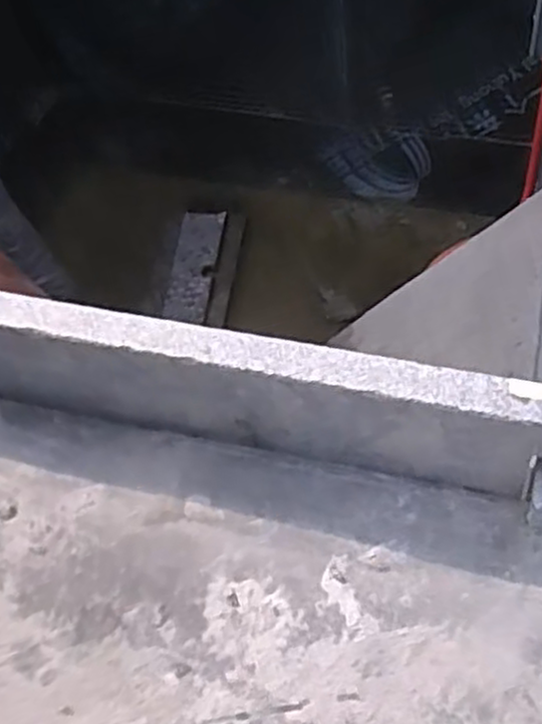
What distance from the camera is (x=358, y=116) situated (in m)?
1.716

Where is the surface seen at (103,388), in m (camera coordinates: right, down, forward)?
(-0.079, 0.012, 0.381)

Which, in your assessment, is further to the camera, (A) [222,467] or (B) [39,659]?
(A) [222,467]

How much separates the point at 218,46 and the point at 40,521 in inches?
58.95

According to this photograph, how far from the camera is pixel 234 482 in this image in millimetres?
375

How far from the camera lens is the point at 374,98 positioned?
166.4 centimetres

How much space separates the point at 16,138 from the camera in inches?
72.00

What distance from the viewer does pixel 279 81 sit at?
5.576ft

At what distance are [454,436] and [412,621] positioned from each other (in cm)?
8.3

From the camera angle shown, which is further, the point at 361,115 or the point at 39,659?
the point at 361,115

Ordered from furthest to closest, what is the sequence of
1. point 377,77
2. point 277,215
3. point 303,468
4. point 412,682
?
1. point 277,215
2. point 377,77
3. point 303,468
4. point 412,682

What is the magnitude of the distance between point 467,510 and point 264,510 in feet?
0.306

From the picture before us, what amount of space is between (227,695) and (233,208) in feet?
5.700

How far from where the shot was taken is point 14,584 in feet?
1.194

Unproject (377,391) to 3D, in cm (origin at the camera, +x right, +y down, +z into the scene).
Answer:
(4.3, 1.1, 30.4)

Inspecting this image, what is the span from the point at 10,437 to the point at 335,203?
1605mm

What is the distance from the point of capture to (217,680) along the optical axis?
330mm

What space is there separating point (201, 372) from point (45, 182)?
1.725 meters

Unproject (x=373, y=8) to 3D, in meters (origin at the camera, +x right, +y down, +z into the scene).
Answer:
(0.203, -0.696, 1.485)

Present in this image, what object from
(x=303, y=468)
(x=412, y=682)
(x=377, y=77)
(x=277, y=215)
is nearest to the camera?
(x=412, y=682)

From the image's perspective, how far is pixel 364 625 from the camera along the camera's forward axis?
1.088ft

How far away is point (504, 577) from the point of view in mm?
332

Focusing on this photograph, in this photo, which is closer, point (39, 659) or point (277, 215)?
point (39, 659)
